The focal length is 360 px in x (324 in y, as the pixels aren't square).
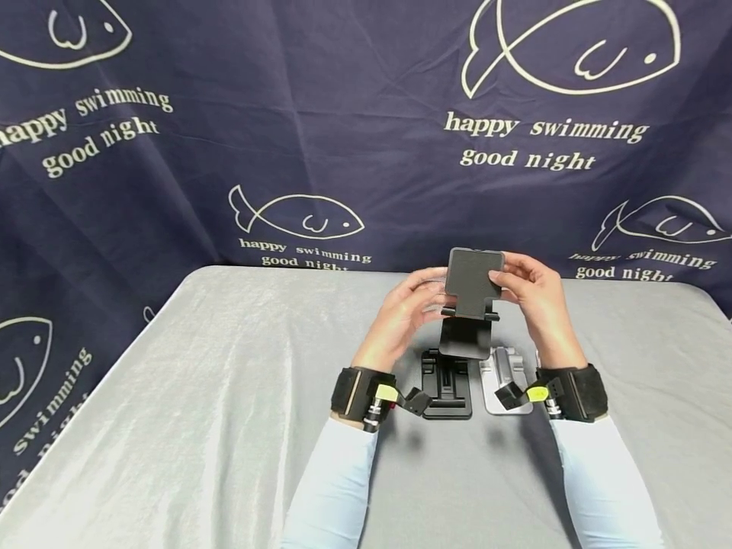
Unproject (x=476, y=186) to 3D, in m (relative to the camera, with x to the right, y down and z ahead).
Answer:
(0.165, -0.145, 0.511)

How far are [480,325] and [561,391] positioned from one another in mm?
163

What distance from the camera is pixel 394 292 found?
0.44 metres

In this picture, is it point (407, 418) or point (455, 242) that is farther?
point (455, 242)

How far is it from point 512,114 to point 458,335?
0.33 m

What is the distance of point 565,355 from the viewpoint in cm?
33.7

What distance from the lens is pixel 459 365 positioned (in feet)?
1.72

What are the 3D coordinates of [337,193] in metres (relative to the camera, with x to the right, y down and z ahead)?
(-0.043, -0.141, 0.570)

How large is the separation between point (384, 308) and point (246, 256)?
44.3 centimetres

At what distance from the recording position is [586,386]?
322mm

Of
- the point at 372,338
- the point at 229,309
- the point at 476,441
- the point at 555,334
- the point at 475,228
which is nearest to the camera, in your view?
the point at 555,334

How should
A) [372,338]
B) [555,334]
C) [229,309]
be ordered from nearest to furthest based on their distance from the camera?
[555,334]
[372,338]
[229,309]

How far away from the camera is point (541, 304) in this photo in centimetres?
36.0

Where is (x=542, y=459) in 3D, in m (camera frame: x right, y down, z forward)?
(0.225, 0.263, 0.427)

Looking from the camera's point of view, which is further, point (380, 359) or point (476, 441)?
point (476, 441)

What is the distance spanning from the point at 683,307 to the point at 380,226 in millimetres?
582

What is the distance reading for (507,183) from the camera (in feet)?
1.62

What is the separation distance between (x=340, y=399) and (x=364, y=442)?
0.05 meters

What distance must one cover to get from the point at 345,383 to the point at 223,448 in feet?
0.70

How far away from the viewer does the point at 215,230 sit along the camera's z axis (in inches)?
29.10

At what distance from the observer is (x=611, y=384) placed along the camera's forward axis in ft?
1.61

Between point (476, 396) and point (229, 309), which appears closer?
point (476, 396)

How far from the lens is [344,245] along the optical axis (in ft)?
2.18
